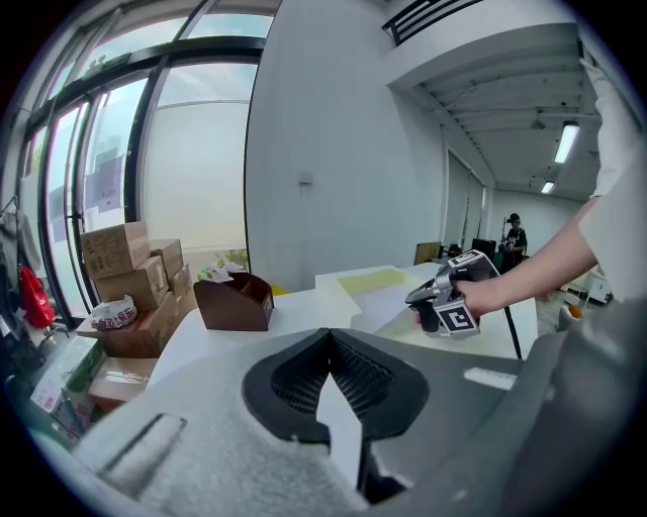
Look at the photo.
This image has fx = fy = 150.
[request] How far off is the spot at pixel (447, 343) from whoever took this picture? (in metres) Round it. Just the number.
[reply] 0.25
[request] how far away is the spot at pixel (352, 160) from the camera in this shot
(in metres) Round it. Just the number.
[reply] 1.02
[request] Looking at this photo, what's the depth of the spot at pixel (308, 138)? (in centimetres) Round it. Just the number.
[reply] 85
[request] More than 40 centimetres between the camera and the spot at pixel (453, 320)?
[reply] no
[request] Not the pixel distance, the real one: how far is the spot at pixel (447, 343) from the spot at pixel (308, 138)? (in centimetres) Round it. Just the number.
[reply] 119
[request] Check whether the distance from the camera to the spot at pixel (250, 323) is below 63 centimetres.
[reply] yes
